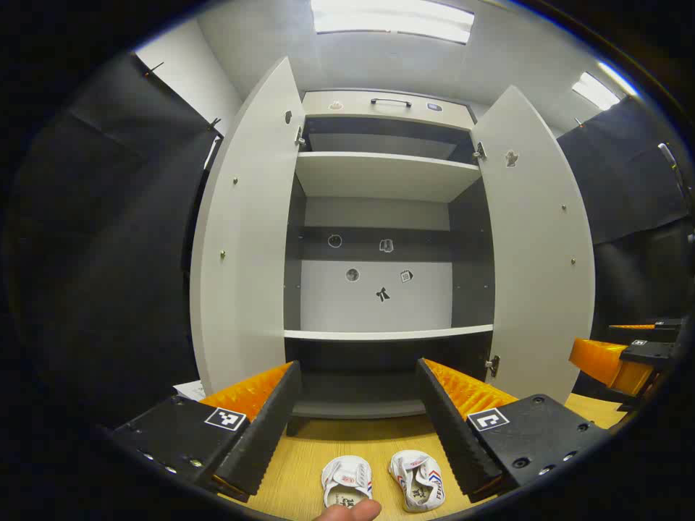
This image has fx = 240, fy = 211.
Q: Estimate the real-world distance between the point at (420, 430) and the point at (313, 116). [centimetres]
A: 95.7 centimetres
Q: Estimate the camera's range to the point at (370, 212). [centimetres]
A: 72.7 centimetres
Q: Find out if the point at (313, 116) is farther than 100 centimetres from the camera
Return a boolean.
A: false
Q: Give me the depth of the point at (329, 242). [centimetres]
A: 72.3 centimetres
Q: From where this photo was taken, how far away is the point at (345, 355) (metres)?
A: 0.631 metres
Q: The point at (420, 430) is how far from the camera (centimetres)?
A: 40.5 centimetres
